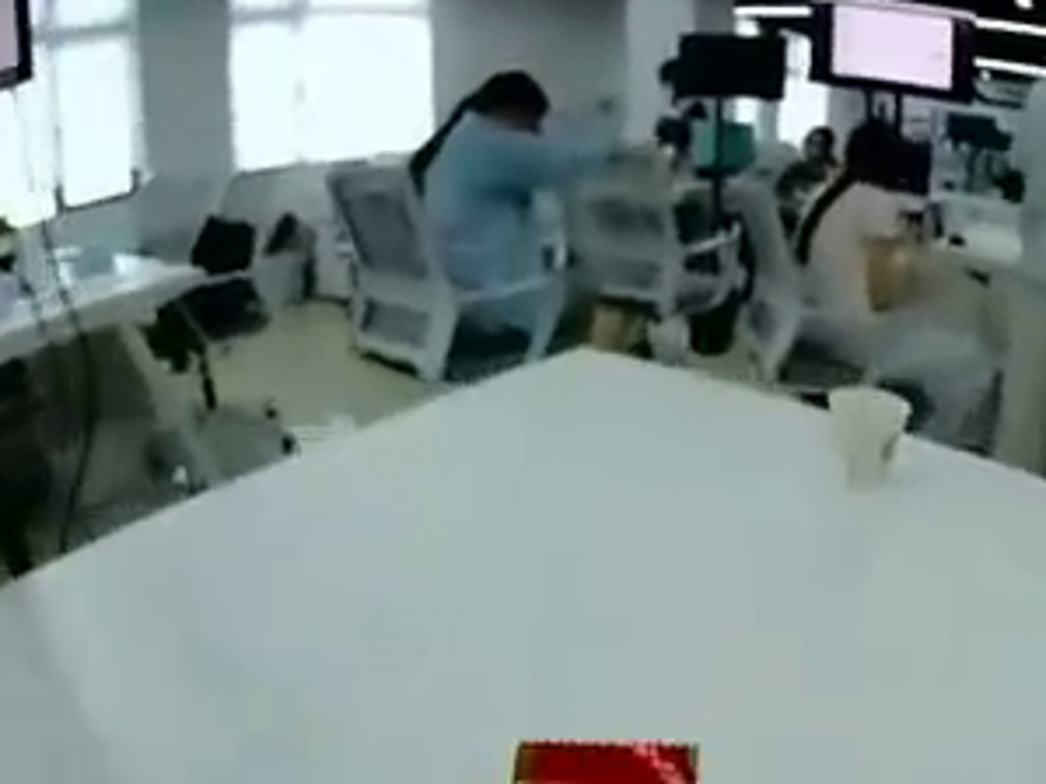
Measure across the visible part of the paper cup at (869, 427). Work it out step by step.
Actual size ≈ 9.0 cm
Edges: (869, 386), (869, 484)
Size in the image = 484 - 386 = 98 px
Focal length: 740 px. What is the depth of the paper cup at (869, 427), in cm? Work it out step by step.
Depth = focal length × actual size / size in the image = 740 × 9.0 / 98 = 68.0 cm
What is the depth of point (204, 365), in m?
2.36
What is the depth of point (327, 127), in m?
4.54
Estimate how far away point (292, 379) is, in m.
3.26
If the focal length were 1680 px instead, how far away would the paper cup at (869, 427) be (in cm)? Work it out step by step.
Depth = focal length × actual size / size in the image = 1680 × 9.0 / 98 = 154.3 cm
